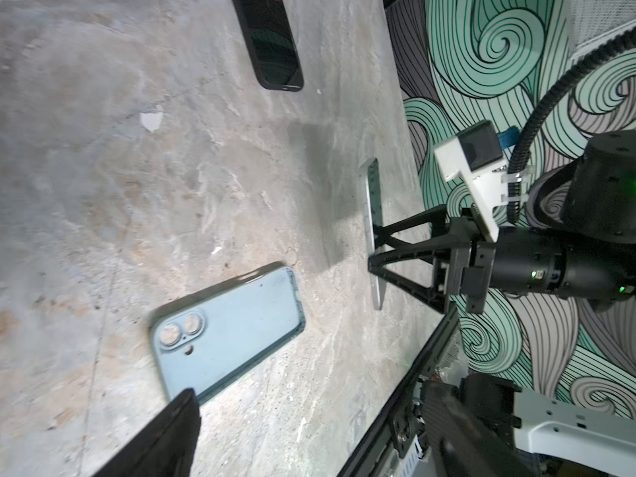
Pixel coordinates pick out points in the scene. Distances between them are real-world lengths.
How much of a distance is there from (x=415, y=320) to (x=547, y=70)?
0.513m

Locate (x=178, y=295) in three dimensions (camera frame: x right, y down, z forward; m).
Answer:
(-0.115, 0.044, 0.216)

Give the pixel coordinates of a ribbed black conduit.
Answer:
[542, 103]

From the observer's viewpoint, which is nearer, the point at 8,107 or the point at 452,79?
the point at 8,107

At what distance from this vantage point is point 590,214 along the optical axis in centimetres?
20.9

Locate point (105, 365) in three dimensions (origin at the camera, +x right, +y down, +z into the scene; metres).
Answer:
(-0.144, 0.081, 0.175)

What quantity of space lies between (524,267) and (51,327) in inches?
13.92

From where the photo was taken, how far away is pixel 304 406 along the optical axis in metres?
0.297

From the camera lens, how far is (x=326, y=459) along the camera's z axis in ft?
1.023

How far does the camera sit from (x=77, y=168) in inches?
7.06

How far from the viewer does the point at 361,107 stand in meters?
0.481

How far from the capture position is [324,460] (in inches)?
12.16

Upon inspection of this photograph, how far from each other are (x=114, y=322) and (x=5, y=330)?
0.051 metres

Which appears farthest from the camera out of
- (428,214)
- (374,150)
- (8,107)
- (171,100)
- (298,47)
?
(374,150)

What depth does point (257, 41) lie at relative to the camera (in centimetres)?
30.6

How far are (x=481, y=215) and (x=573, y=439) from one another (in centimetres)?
30.5

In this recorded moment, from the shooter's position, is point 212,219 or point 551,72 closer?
point 212,219

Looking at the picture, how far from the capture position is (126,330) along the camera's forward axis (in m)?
0.187
